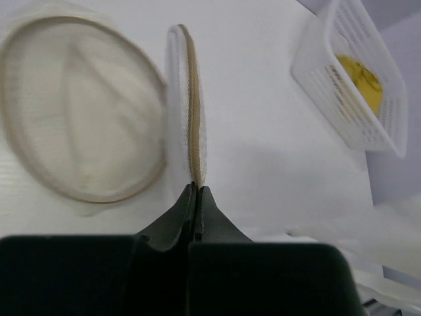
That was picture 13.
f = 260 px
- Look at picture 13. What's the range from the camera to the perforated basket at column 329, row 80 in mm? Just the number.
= 487
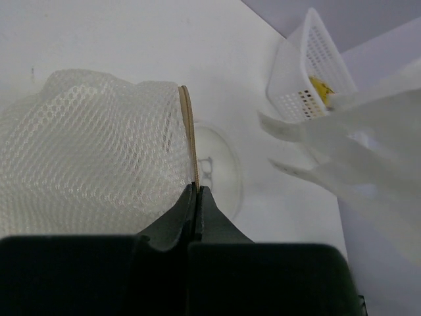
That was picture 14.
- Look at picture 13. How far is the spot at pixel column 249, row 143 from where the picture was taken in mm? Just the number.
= 425
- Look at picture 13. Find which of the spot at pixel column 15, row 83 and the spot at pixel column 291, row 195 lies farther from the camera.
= spot at pixel column 291, row 195
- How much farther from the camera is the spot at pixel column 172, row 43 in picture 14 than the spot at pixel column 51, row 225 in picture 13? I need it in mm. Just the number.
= 139
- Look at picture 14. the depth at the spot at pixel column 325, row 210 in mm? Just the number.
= 649
